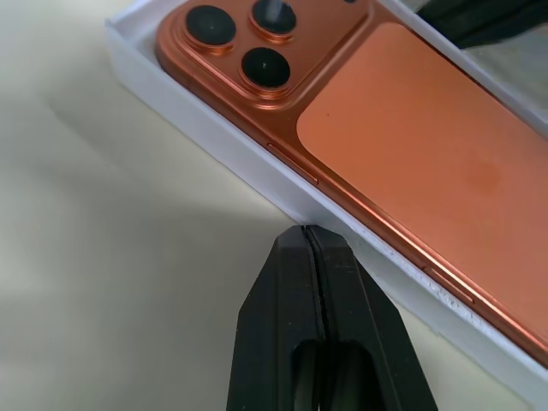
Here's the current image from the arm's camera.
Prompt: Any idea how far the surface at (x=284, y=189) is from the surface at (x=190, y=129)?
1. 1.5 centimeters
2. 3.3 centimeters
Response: 2

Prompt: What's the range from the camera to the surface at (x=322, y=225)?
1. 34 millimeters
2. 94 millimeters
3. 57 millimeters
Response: 2

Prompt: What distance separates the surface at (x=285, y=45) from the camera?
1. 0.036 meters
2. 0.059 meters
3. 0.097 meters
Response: 3

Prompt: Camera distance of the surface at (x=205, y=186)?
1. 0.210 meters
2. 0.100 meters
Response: 2

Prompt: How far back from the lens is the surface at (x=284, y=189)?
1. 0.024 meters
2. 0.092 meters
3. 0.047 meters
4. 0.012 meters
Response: 2

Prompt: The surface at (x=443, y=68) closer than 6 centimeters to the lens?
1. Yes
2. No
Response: 2

